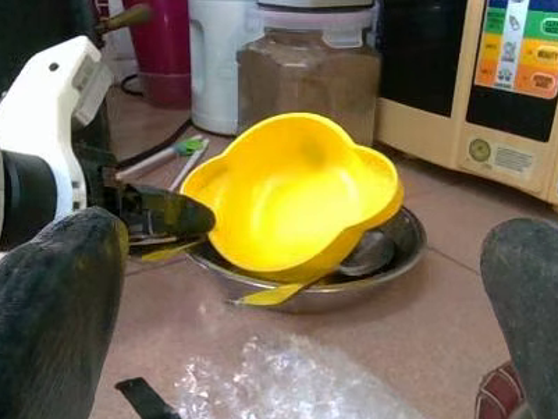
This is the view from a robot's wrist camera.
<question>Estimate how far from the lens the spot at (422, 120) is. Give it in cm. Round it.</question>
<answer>About 51cm.</answer>
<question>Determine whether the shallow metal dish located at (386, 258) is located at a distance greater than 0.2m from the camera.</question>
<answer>Yep.</answer>
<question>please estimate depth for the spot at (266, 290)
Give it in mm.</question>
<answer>About 318mm.</answer>
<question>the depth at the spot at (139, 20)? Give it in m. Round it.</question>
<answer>About 0.58m.</answer>
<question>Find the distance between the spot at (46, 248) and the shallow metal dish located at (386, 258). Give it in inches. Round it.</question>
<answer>About 11in.</answer>
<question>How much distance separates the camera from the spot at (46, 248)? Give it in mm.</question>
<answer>About 76mm.</answer>
